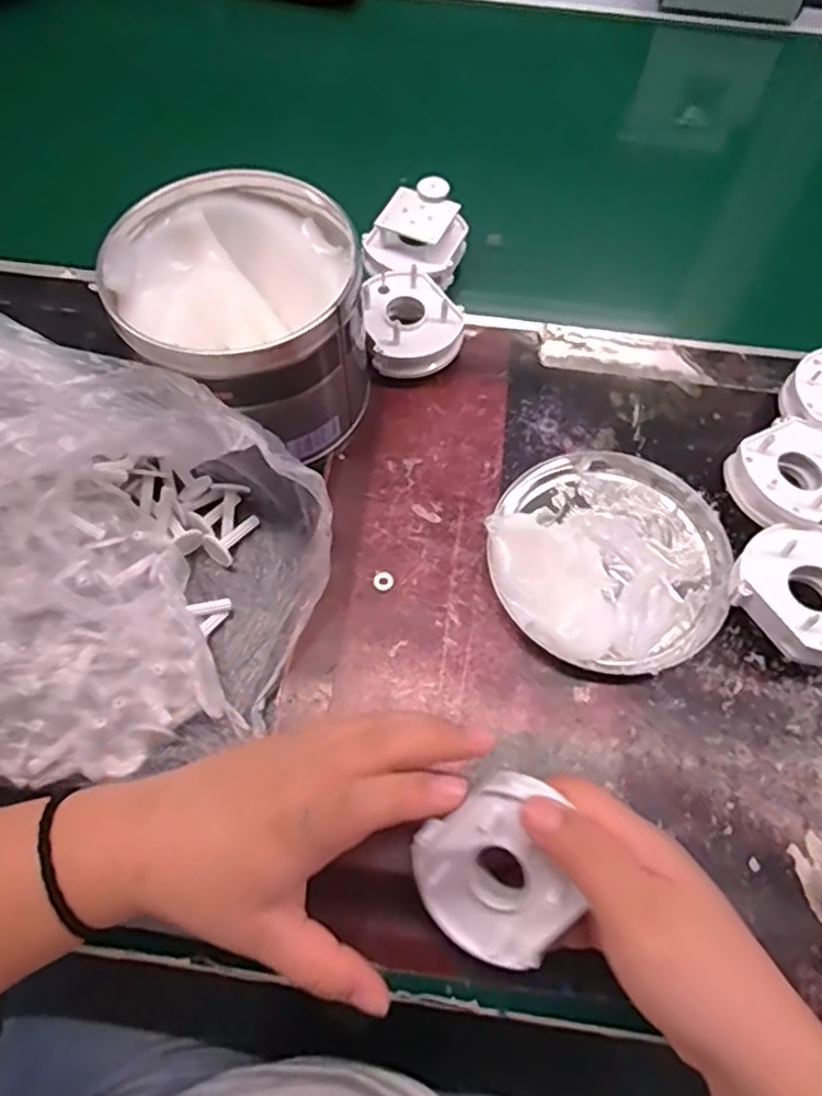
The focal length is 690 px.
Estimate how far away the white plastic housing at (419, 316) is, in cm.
43.6
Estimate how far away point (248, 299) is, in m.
0.334
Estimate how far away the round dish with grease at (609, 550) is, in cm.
37.1
